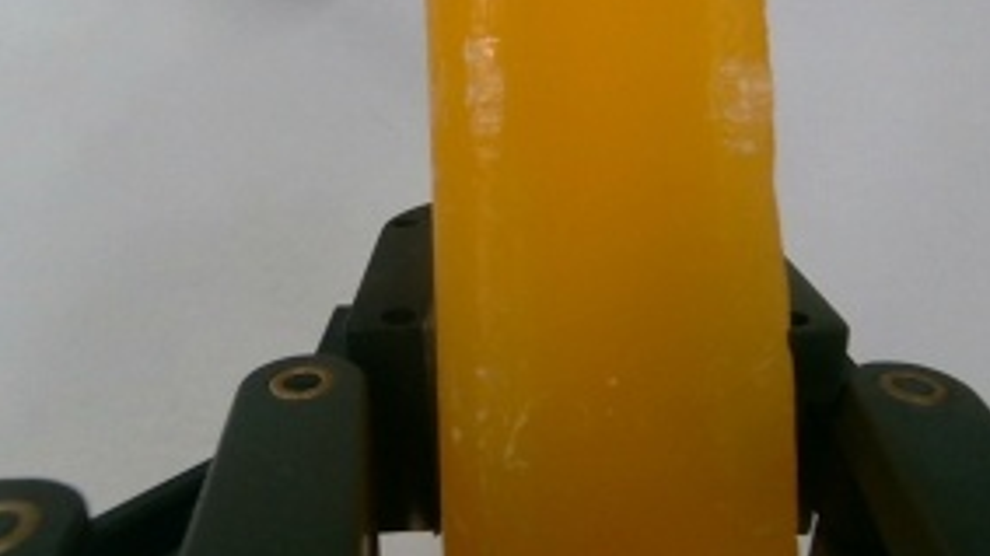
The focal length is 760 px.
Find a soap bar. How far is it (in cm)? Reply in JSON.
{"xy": [613, 365], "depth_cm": 7.3}
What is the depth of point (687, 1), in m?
0.08
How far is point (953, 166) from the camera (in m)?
0.21
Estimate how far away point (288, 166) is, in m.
0.20
